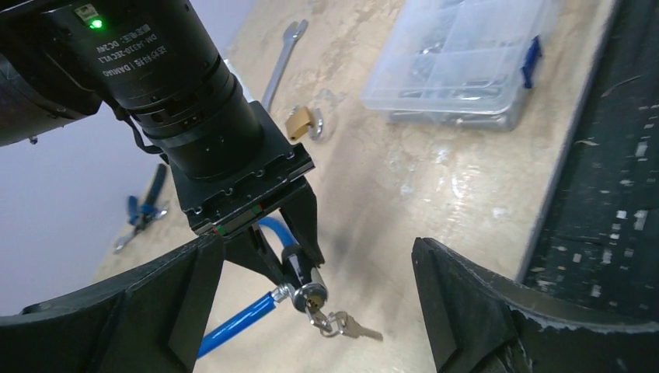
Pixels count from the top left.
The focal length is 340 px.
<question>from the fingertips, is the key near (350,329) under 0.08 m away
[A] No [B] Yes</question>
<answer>A</answer>
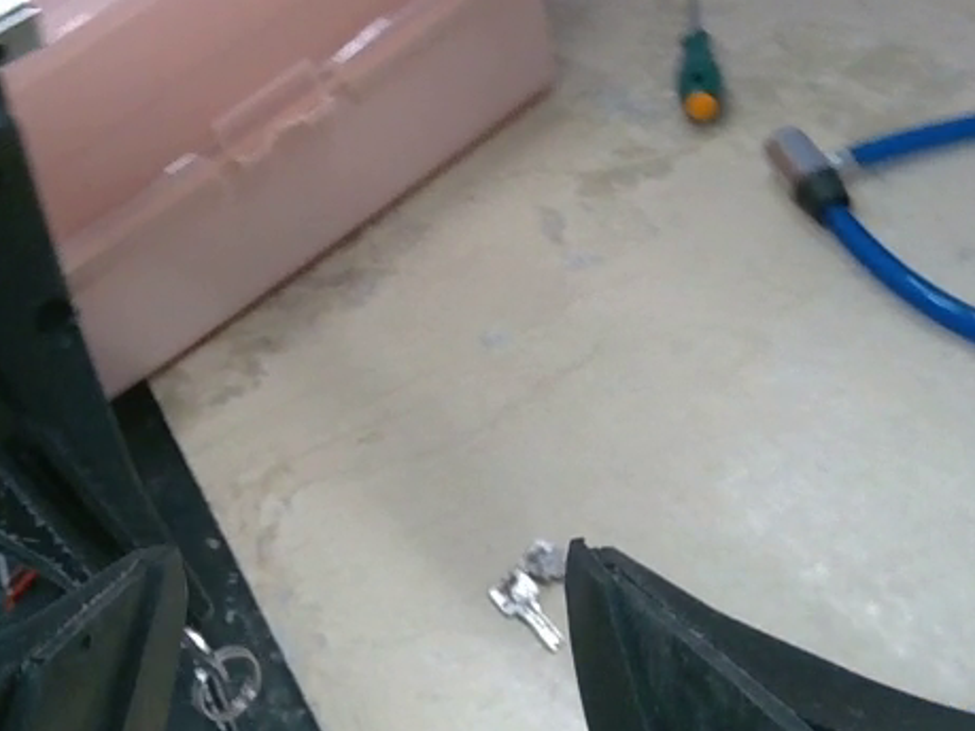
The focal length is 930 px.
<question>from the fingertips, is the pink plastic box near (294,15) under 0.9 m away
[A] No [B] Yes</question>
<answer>B</answer>
